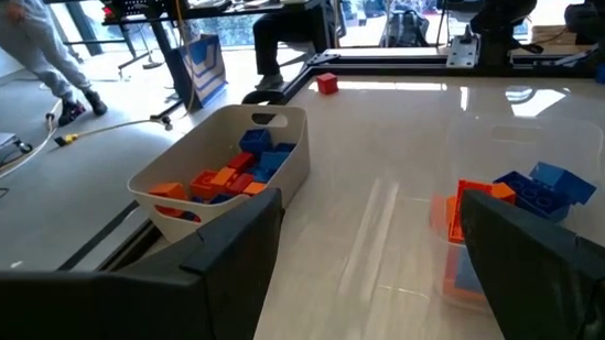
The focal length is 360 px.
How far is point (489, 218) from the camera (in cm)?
8.7
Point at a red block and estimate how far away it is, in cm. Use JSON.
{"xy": [326, 80], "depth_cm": 67.5}
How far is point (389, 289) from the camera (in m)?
0.32
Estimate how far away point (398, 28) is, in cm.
333.5
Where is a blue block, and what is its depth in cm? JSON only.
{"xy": [563, 182], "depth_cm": 32.6}
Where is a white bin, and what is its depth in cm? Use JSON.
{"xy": [204, 151], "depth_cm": 47.2}
